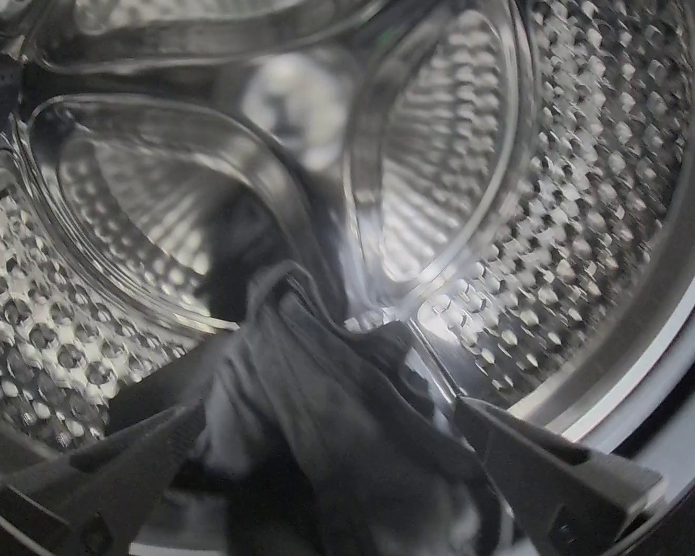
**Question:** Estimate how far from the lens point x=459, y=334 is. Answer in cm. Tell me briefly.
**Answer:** The camera is 27.6cm from point x=459, y=334.

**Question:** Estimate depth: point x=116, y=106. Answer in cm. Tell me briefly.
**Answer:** I'd say 15.2cm.

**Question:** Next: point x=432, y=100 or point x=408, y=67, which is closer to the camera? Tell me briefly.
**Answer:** Point x=408, y=67 is nearer the lens.

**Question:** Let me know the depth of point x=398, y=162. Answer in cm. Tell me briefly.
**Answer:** Looks like 24.8cm.

